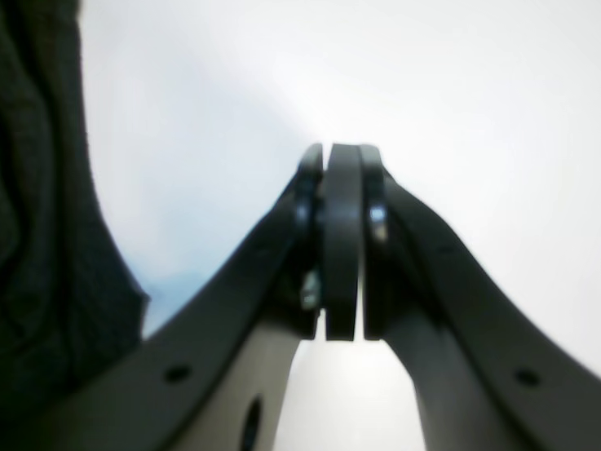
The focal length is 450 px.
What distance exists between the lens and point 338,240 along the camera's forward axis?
0.293 feet

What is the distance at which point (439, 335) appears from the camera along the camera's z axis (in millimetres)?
68

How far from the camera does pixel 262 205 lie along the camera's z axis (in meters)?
0.212

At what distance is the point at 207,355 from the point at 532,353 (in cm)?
4.5

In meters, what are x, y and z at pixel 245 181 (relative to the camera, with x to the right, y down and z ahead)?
(-0.025, -0.021, 0.213)

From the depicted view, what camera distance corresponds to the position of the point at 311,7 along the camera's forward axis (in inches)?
8.55

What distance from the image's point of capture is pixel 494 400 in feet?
0.173

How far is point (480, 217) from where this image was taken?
21.0cm

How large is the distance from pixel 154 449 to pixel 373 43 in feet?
0.681

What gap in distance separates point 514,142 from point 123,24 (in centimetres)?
19.6

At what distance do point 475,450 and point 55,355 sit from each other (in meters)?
0.199

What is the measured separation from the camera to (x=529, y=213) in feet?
0.688

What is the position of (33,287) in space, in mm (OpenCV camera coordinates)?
(-115, 27, 210)

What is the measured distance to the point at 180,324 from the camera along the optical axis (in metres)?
0.070

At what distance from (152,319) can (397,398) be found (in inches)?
4.62

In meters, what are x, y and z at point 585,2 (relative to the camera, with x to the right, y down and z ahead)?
(0.149, -0.117, 0.216)

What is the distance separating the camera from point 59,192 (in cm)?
21.0

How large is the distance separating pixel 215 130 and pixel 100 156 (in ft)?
0.173
